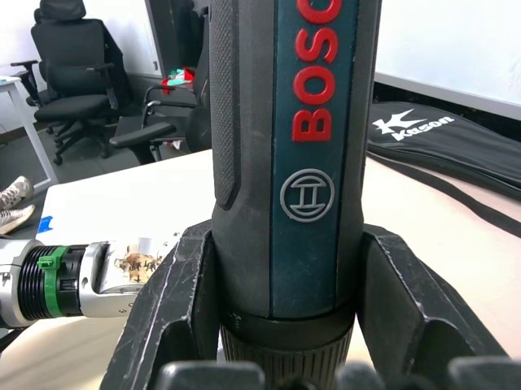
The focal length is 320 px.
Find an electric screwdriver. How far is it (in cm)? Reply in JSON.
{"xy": [291, 62], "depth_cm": 6.0}
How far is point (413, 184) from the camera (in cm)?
48.6
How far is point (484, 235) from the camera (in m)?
0.374
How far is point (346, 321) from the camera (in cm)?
8.0
